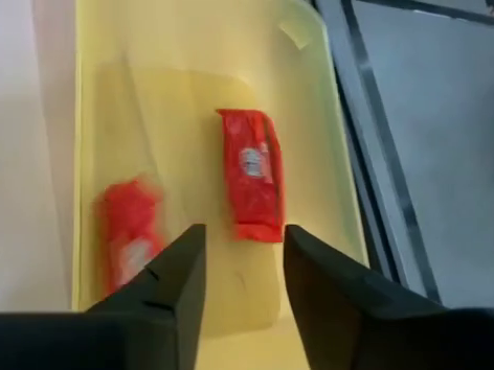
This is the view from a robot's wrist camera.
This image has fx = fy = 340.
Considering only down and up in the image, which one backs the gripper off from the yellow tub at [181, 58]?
down
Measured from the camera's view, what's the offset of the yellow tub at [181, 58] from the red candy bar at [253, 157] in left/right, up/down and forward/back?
left by 45 millimeters; up by 68 millimeters; forward by 25 millimeters
